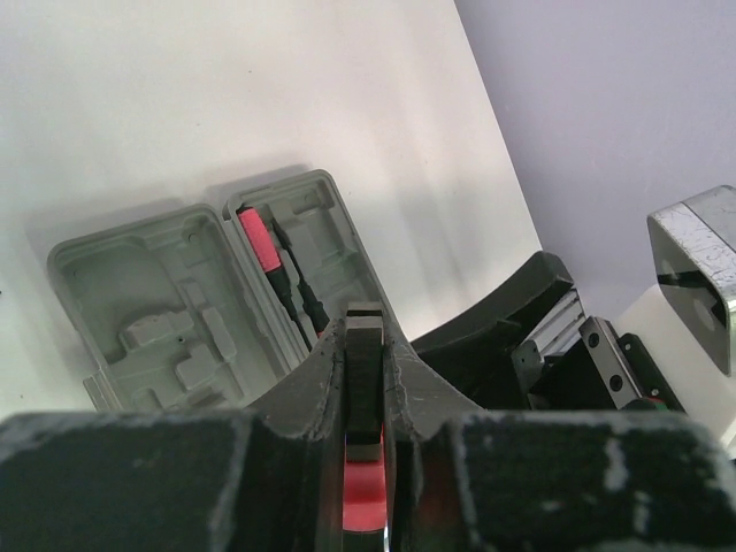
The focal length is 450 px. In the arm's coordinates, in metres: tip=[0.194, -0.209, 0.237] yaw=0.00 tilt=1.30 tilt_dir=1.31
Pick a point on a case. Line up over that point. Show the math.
Case: pixel (167, 296)
Going straight down, the gripper lands at: (155, 381)
Offset right in the image ≈ 0.001 m
Offset up in the image ≈ 0.061 m
Image right, in the arm's axes = (cos(yaw), sin(yaw)) = (cos(0.00), sin(0.00)) = (1.000, 0.000)
Image up, in the arm's axes = (-sin(yaw), cos(yaw)) = (0.000, 1.000)
Move = offset right * image right + offset up * image up = 0.001 * (1.000, 0.000) + 0.061 * (0.000, 1.000) = (0.001, 0.061) m
Goal = tip + move = (0.194, -0.209) + (0.001, 0.061) = (0.195, -0.148) m
Length of the move = sqrt(0.001^2 + 0.061^2) = 0.061 m
Lined up to begin with (within 0.02 m)? 0.061 >= 0.02, so no
